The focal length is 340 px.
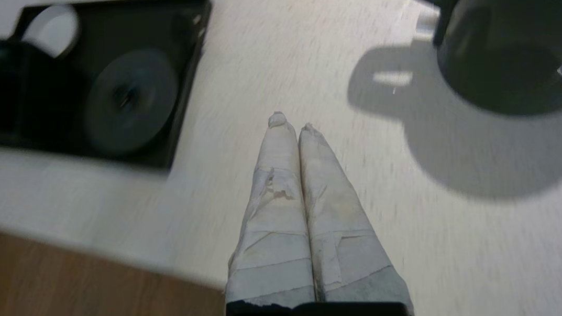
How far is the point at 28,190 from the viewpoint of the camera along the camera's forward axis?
0.463 m

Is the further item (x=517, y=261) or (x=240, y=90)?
(x=240, y=90)

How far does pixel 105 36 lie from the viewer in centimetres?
49.1

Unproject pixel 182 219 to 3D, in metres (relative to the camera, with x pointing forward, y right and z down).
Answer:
(0.381, -0.112, 0.069)

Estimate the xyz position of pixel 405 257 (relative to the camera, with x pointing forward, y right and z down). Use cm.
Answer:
(30.4, 11.0, 8.8)

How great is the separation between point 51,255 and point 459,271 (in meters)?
1.579

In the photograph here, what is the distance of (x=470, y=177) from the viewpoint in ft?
1.001

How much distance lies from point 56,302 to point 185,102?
4.473 feet

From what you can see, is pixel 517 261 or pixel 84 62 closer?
pixel 517 261

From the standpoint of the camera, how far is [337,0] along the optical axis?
39.6 cm

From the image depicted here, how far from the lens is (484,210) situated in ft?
0.970

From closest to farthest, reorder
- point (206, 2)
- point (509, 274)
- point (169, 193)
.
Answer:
point (509, 274) < point (169, 193) < point (206, 2)

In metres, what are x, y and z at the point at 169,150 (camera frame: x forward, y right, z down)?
(0.402, -0.134, -0.009)

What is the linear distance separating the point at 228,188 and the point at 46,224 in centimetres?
26.9

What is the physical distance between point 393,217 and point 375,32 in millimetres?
198

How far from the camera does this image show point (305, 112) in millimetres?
369

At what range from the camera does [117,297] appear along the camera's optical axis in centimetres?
124.8

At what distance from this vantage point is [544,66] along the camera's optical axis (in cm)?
25.2

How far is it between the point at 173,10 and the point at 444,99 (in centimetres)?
36.6

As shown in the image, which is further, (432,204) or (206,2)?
(206,2)

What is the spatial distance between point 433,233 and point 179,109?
303 millimetres

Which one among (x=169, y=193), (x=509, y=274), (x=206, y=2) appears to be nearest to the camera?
(x=509, y=274)

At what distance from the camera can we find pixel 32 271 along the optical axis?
138.2cm
